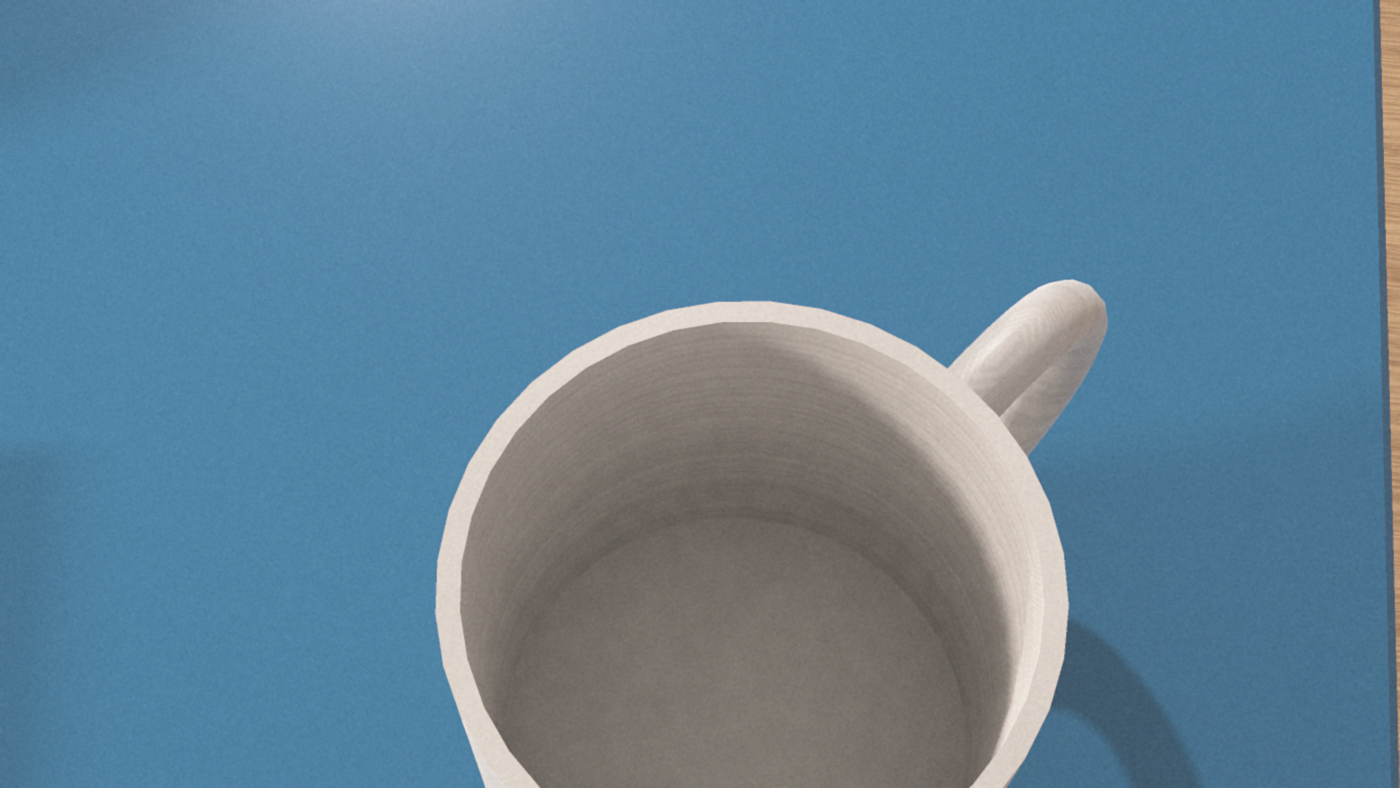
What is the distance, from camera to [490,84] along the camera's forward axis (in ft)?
1.232

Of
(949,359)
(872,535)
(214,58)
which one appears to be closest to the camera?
(872,535)

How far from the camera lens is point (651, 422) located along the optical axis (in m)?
0.294

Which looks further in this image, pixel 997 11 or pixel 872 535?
pixel 997 11

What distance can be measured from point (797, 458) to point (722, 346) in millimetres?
39

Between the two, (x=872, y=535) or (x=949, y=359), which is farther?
(x=949, y=359)

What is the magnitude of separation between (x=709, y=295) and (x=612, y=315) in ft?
0.057

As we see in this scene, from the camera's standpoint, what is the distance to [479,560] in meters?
0.271

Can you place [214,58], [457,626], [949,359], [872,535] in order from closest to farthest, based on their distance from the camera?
[457,626], [872,535], [949,359], [214,58]

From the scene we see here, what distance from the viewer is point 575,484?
0.978ft

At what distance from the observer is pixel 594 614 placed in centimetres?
33.0

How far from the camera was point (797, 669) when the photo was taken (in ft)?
1.071

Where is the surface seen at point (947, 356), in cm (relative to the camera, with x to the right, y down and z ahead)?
(4.3, -0.6, 35.4)

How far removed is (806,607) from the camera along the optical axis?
1.085ft

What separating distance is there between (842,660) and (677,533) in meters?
0.034

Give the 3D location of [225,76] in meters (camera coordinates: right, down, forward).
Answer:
(-0.087, -0.058, 0.375)

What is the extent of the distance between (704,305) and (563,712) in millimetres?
84

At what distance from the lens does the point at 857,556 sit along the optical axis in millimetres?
335

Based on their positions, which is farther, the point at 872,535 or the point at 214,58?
the point at 214,58

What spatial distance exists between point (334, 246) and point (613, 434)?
0.092 metres

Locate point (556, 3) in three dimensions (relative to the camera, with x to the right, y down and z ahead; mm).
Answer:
(-27, -73, 383)

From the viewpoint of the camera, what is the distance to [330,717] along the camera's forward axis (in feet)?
1.071

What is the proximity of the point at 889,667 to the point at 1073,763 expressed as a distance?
0.033 m
